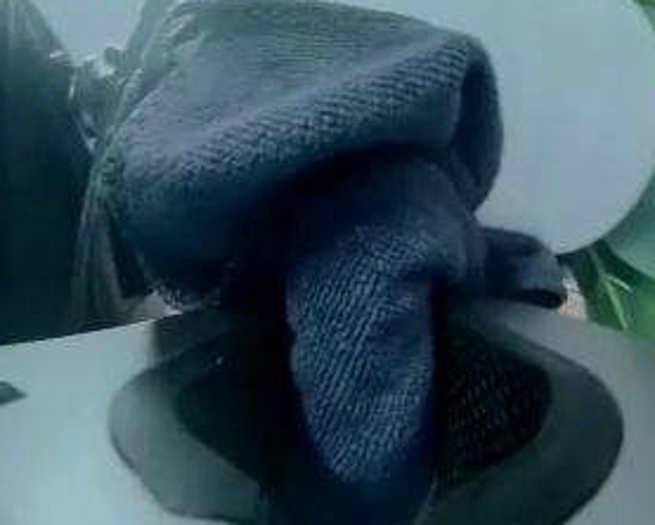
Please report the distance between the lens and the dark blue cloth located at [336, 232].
about 3.2 inches
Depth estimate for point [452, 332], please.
about 3.4 inches
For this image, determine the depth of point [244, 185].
about 3.0 inches
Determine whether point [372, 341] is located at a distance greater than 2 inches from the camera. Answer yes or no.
yes
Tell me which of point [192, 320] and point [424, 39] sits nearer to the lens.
point [424, 39]
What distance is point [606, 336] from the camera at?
about 2.8 inches
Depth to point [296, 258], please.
about 3.4 inches
